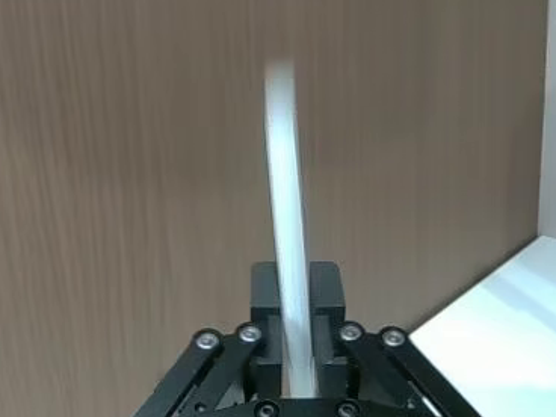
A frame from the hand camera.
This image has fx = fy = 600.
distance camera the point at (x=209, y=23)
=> The camera sees the point at (x=209, y=23) at a depth of 28.9 centimetres.
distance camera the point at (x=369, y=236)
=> The camera sees the point at (x=369, y=236) at a depth of 43.1 centimetres.
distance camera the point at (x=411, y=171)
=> The camera sees the point at (x=411, y=171) at a depth of 45.7 centimetres.
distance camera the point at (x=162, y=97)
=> The camera sees the point at (x=162, y=97) at a depth of 27.9 centimetres.
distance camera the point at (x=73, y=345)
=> The camera sees the point at (x=73, y=345) at a depth of 27.7 centimetres.
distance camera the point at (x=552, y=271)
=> The camera sees the point at (x=552, y=271) at a depth of 59.2 centimetres.
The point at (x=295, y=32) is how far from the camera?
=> The estimated depth of the point at (x=295, y=32) from the camera is 33.2 centimetres.
